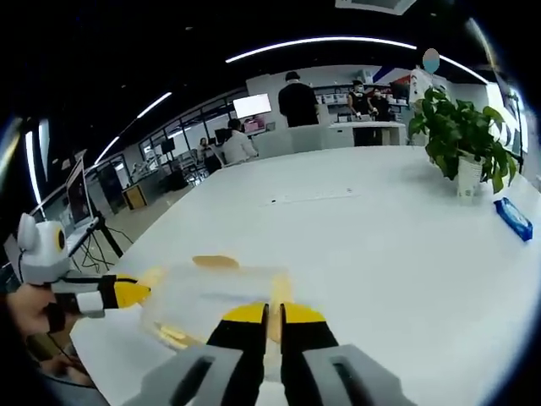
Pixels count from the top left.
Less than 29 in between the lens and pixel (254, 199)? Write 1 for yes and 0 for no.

1

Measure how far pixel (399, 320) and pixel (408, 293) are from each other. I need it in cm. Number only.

4.3

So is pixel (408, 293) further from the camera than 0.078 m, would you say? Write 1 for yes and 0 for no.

1

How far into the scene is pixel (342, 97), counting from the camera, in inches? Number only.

141.1

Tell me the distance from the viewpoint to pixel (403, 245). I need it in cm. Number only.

23.3

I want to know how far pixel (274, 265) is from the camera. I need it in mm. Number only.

285

